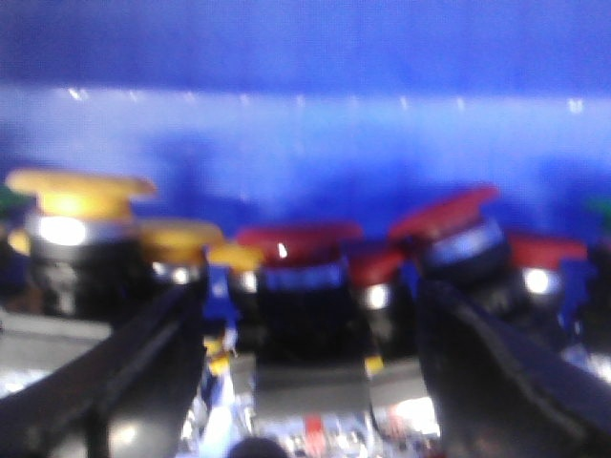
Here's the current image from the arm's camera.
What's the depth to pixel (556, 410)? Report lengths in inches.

approximately 2.4 in

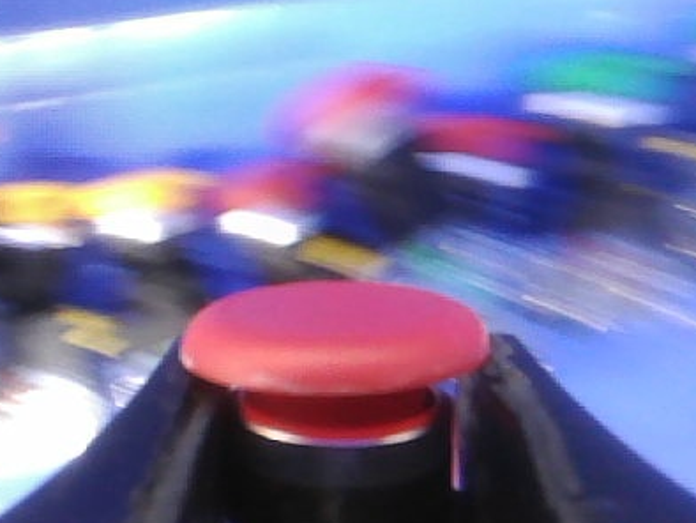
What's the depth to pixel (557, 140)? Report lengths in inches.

approximately 10.5 in

